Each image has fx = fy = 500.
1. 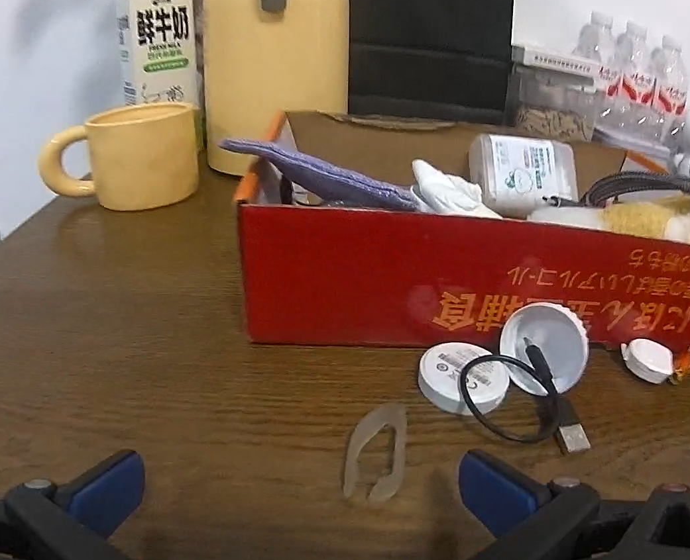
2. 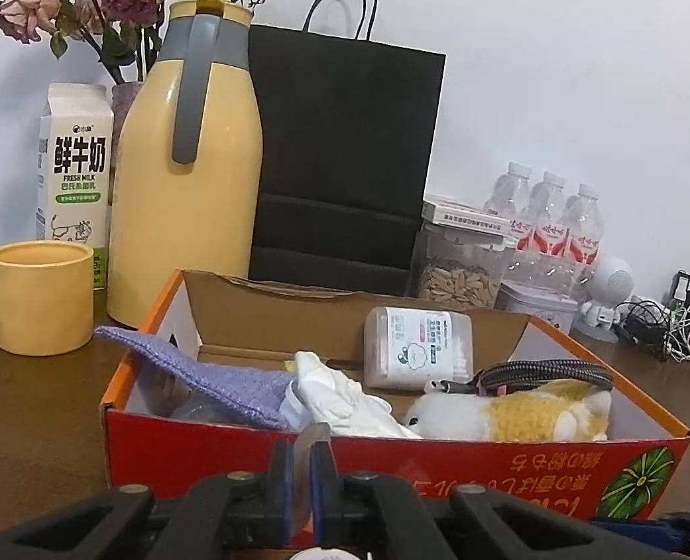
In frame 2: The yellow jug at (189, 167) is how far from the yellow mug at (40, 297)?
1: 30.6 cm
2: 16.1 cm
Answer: 2
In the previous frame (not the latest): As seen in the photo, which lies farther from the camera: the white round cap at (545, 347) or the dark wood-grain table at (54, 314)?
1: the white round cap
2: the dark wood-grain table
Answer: 2
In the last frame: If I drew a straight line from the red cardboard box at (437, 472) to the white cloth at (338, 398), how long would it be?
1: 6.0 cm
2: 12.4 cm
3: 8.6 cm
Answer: 1
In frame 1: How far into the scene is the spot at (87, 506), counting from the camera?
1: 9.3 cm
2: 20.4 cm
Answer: 1
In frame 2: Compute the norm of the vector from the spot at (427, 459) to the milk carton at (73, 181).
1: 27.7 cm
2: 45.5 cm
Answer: 2
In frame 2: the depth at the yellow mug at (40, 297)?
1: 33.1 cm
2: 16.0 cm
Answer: 1
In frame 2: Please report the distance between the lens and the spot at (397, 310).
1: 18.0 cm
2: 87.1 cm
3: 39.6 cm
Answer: 3
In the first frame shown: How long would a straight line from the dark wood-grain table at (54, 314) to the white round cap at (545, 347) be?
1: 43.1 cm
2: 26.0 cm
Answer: 2
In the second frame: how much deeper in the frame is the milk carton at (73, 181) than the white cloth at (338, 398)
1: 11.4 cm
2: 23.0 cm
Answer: 2
